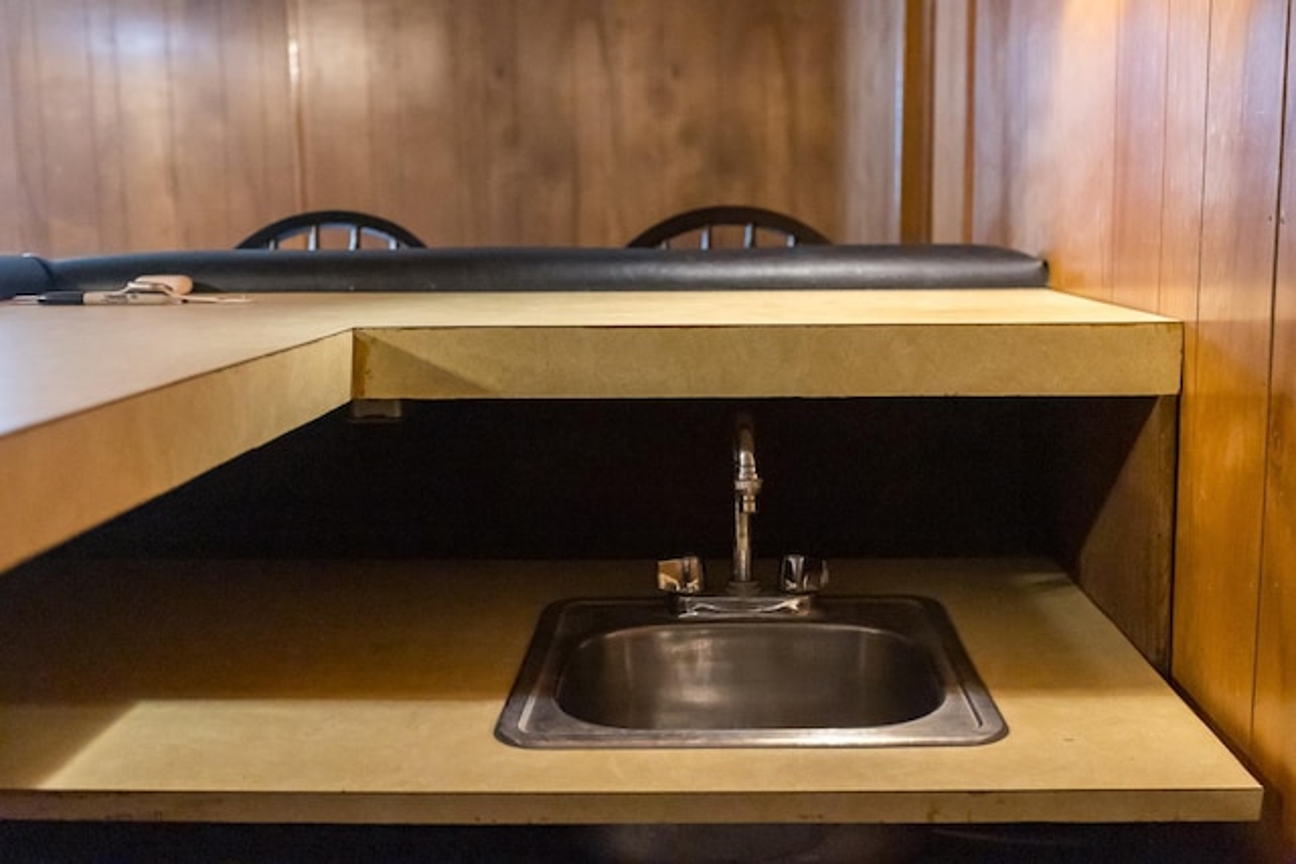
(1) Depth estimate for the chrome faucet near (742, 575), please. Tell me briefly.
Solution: It's about 1.93 m away.
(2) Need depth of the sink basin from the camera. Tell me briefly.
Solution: Estimated at 1.92 m.
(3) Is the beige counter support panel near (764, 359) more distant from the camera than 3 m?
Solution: No.
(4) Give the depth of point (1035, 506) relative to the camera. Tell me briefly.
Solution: About 2.09 m from the camera.
